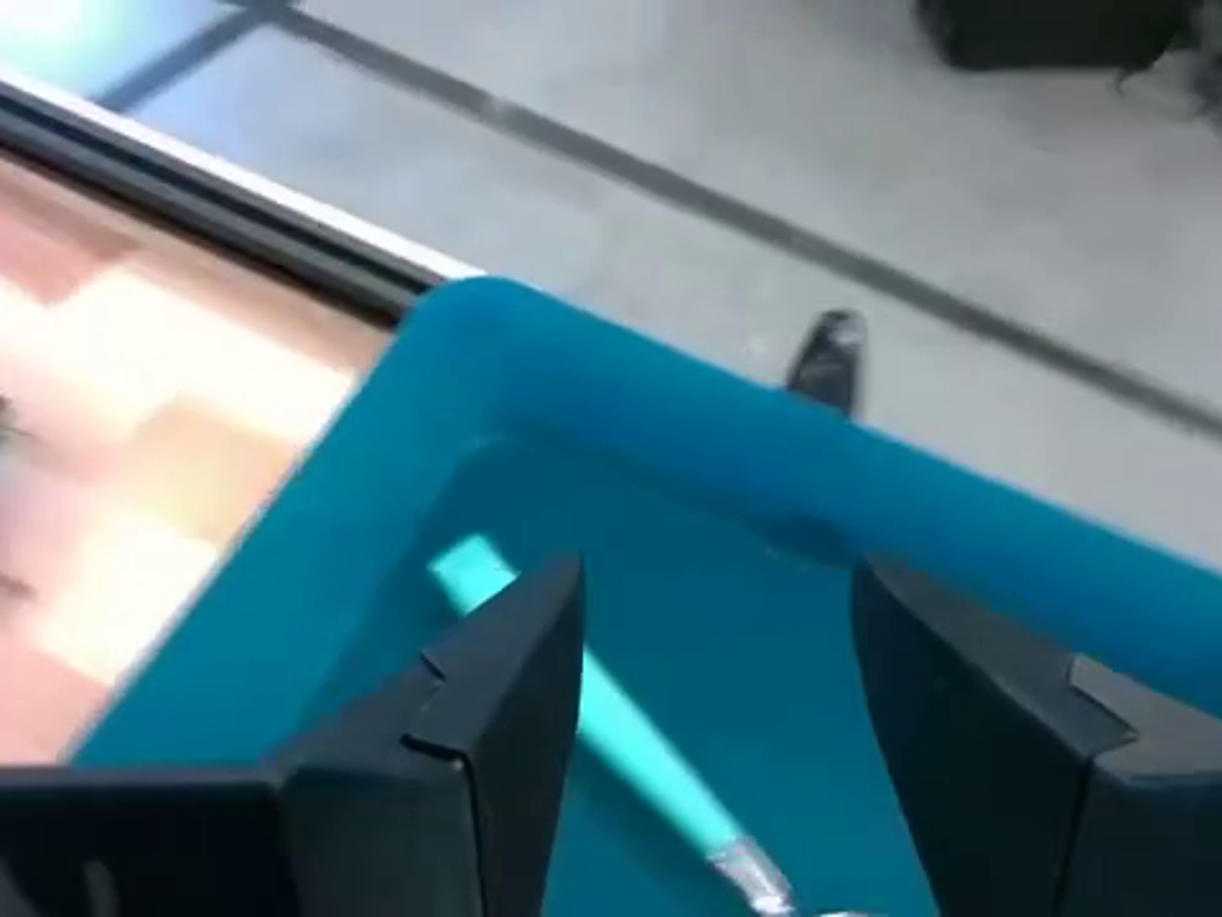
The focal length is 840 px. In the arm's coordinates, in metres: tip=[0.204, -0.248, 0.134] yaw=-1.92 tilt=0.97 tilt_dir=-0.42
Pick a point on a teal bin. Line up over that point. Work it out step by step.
Teal bin: at (869, 513)
Going straight down, the gripper lands at: (653, 815)
Offset right in the picture ≈ 0.061 m
Offset up in the picture ≈ 0.081 m
Picture right, in the arm's axes = (cos(yaw), sin(yaw)) = (cos(-1.92), sin(-1.92)) = (-0.342, -0.940)
Picture up, in the arm's axes = (-sin(yaw), cos(yaw)) = (0.940, -0.342)
Move = offset right × picture right + offset up × picture up = 0.061 × (-0.342, -0.940) + 0.081 × (0.940, -0.342) = (0.055, -0.085) m
New position = tip + move = (0.204, -0.248) + (0.055, -0.085) = (0.259, -0.333) m
Distance to move = √(0.055² + (-0.085)²) = 0.101 m
Lined up already (within 0.02 m)? 0.101 ≥ 0.02, so no
